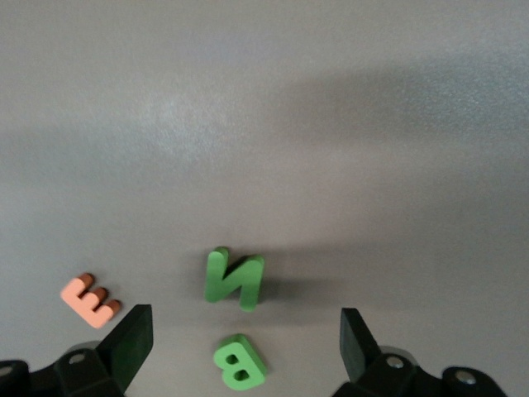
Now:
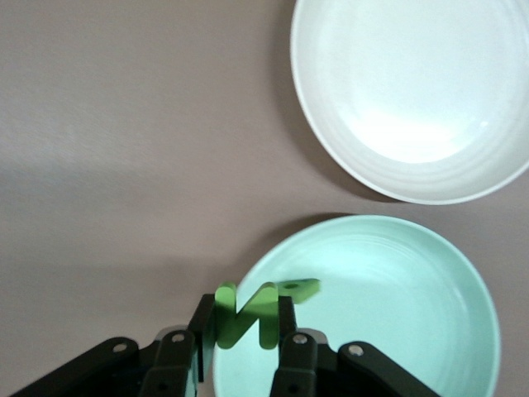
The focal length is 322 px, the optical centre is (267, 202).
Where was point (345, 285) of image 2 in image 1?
out of view
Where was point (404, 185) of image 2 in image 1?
out of view
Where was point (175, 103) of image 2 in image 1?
out of view
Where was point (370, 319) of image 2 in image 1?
out of view
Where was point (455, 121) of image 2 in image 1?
out of view
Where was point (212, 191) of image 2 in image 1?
out of view
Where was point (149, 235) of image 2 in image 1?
out of view
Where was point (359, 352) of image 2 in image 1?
on the gripper
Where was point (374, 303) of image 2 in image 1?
out of view
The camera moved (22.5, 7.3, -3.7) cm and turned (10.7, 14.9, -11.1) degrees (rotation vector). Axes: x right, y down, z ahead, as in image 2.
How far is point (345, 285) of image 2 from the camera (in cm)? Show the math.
Same point in image 1: out of view, so can't triangulate
Depth by eye: about 23.4 cm
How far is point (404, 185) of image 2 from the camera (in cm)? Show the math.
Same point in image 1: out of view, so can't triangulate
Depth by eye: about 22.7 cm
